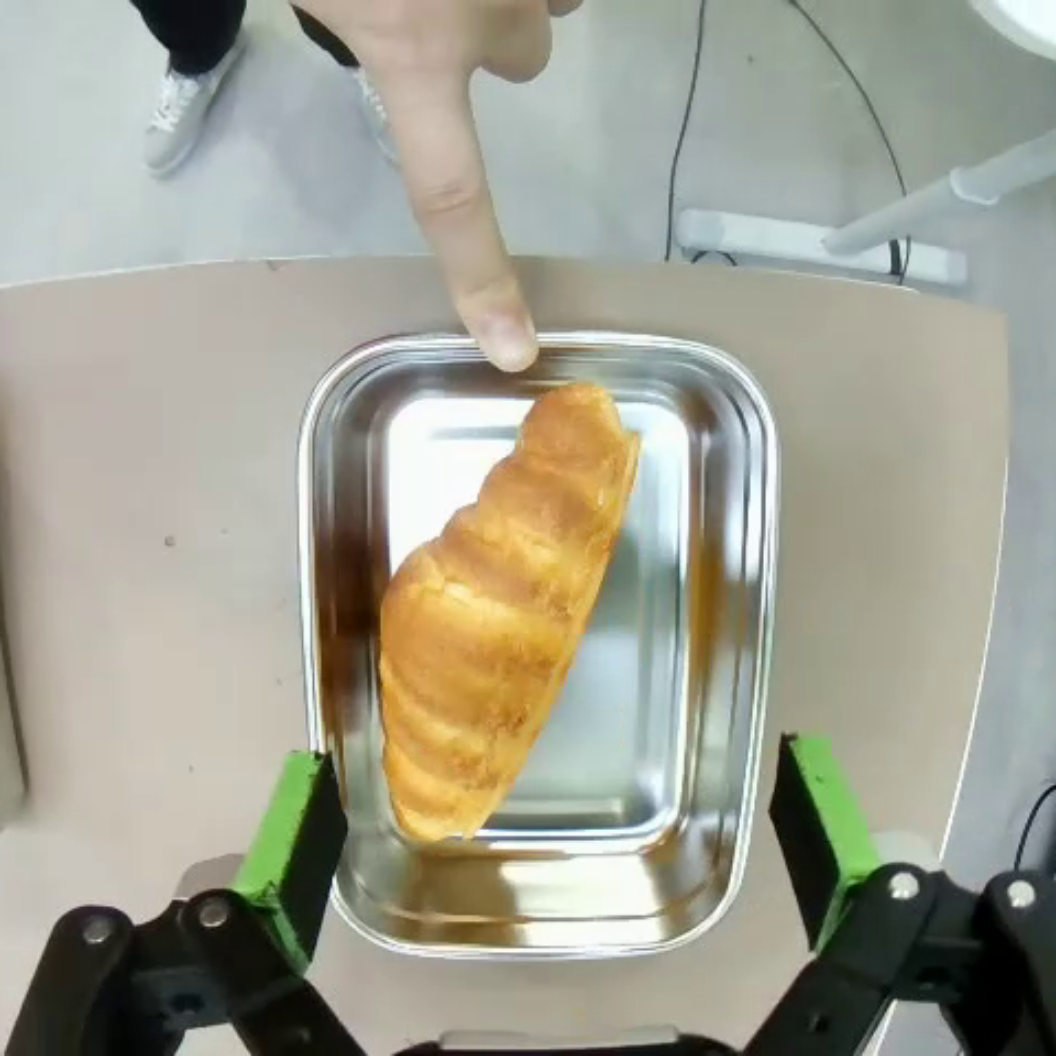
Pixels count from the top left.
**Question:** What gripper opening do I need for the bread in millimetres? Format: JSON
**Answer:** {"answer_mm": 49}

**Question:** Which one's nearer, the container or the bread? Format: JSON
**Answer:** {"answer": "bread"}

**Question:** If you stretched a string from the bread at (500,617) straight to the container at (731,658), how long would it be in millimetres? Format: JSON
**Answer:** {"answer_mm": 79}

